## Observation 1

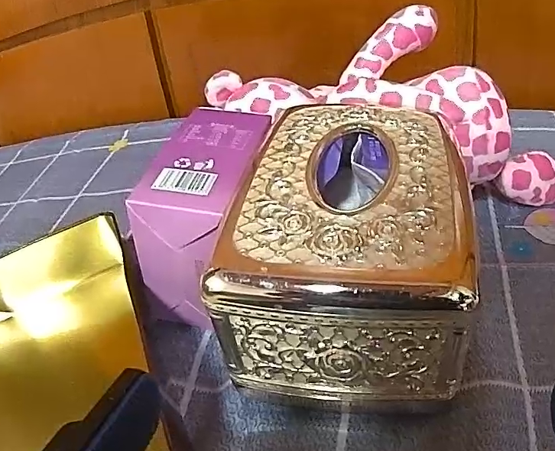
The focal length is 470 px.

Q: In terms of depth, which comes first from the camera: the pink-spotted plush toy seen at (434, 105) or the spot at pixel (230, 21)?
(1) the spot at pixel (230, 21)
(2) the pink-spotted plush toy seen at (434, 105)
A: 2
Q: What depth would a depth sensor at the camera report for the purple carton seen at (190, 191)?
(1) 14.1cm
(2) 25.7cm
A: 2
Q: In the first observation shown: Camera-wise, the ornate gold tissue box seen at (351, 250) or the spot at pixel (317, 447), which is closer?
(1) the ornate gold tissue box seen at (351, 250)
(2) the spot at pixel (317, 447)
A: 1
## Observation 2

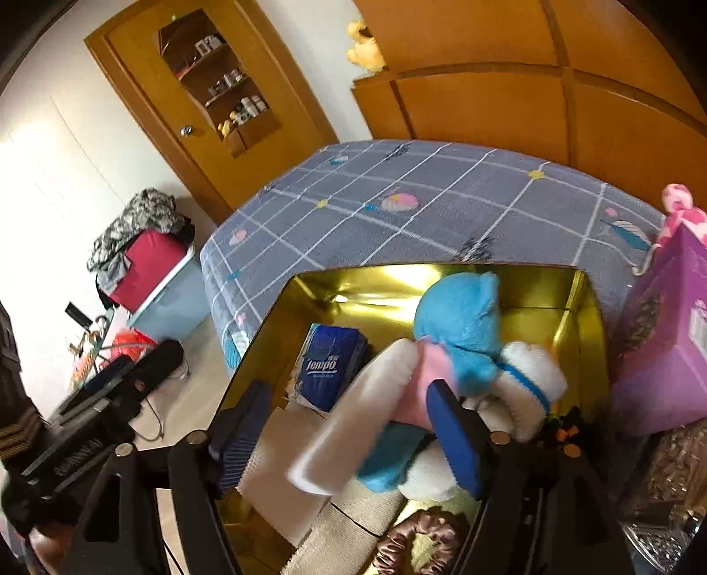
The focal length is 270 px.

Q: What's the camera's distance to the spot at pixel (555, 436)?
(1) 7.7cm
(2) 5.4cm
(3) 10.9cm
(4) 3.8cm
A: 3
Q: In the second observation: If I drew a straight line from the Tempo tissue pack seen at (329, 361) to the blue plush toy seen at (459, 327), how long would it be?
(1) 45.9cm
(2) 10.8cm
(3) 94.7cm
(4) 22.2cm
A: 2
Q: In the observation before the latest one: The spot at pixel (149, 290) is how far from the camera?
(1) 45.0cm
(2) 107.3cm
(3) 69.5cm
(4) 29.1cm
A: 4
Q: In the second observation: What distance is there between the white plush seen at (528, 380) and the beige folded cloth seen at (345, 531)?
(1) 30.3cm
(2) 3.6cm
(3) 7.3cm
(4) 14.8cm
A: 4
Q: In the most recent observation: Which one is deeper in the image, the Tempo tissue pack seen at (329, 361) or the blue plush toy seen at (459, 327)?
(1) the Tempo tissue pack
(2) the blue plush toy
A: 1
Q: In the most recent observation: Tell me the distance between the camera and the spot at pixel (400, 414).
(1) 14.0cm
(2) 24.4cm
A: 1
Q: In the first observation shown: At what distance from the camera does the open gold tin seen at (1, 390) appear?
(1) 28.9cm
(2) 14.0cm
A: 1
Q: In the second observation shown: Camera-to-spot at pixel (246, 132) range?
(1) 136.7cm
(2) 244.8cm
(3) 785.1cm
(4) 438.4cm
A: 1
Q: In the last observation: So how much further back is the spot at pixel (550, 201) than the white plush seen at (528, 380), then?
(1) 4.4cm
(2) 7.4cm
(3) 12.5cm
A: 3
